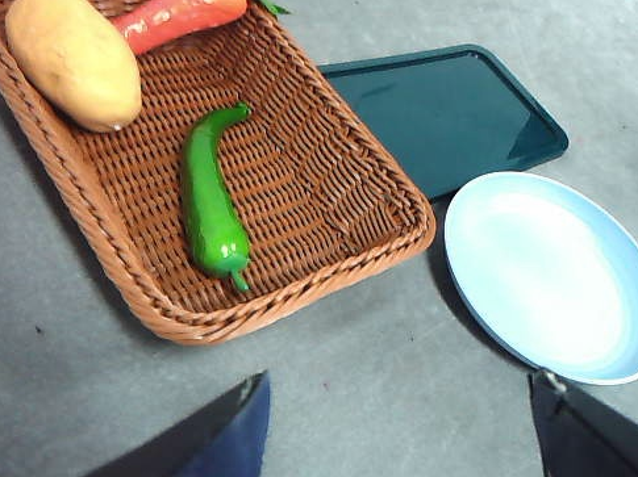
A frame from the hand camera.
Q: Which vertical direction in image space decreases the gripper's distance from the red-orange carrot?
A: up
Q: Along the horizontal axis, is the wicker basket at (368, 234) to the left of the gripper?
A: yes
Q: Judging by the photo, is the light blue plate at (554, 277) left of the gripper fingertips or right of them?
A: right
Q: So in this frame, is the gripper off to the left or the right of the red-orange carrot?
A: right
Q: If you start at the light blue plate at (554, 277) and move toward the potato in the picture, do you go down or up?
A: up
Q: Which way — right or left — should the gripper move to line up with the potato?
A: left
